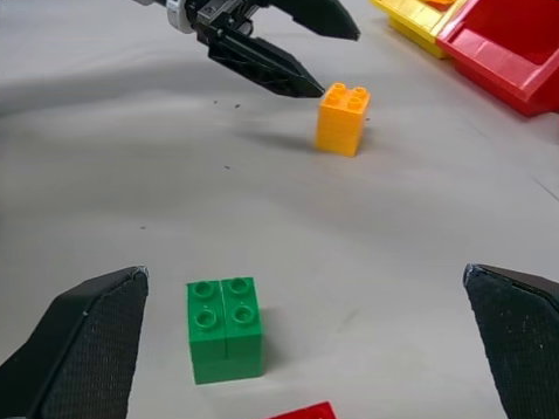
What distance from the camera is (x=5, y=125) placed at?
13.75 inches

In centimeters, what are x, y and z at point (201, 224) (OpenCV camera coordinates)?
(-4.8, 0.9, 28.6)

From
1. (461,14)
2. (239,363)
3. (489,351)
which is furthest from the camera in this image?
(461,14)

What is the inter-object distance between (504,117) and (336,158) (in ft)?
0.57

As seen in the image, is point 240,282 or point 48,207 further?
point 48,207

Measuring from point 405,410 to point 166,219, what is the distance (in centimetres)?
17.2

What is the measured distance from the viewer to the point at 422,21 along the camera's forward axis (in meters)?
0.48

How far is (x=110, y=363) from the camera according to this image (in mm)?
76

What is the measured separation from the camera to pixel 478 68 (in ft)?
1.42

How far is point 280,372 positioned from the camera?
8.62 inches

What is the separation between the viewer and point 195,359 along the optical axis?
0.651 feet

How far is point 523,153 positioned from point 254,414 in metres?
0.30

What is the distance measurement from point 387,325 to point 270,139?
0.571ft

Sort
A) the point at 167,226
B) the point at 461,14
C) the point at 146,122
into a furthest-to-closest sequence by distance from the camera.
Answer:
1. the point at 461,14
2. the point at 146,122
3. the point at 167,226

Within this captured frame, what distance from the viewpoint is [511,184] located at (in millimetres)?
346

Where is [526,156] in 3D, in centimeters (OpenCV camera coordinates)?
(19.6, -4.2, 37.6)

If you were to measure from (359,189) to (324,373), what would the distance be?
145mm

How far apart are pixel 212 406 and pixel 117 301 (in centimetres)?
14.1

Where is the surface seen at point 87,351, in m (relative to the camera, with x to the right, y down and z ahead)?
(-0.029, 0.021, 0.068)

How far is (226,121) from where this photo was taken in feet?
1.22

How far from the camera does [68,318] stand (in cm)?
6.9

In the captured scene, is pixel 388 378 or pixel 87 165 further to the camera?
pixel 87 165

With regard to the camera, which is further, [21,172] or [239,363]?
[21,172]
